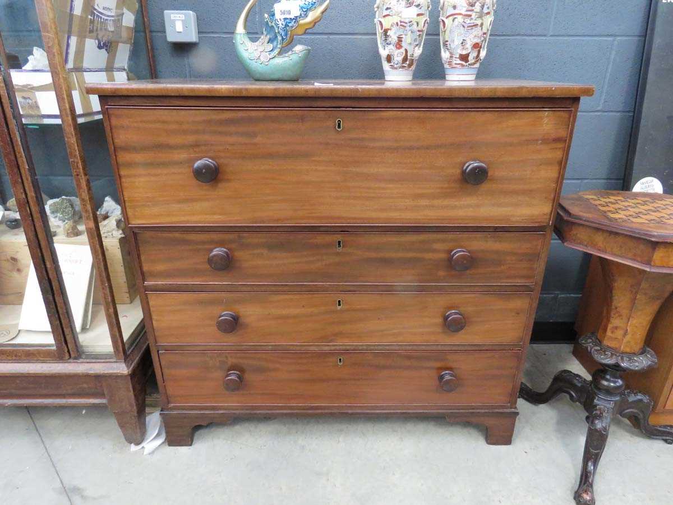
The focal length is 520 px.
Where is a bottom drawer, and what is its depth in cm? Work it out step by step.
Location: (340, 377)
Edge pixels: (165, 377), (512, 377)
Size in the image = 512 - 165 = 347 px
True size ≈ 97.3 cm
Distance = focal length · true size / size in the image = 520 · 97.3 / 347 = 145.8 cm
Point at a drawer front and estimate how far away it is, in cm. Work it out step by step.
Location: (340, 164)
Edge pixels: (118, 164), (558, 164)
Size in the image = 558 - 118 = 440 px
True size ≈ 101.2 cm
Distance = focal length · true size / size in the image = 520 · 101.2 / 440 = 119.6 cm
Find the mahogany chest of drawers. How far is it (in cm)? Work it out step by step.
Location: (339, 242)
Edge pixels: (132, 242), (548, 242)
Size in the image = 548 - 132 = 416 px
True size ≈ 101.5 cm
Distance = focal length · true size / size in the image = 520 · 101.5 / 416 = 126.9 cm
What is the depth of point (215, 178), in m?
1.186
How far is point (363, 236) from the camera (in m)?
1.264
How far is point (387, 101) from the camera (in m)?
1.141
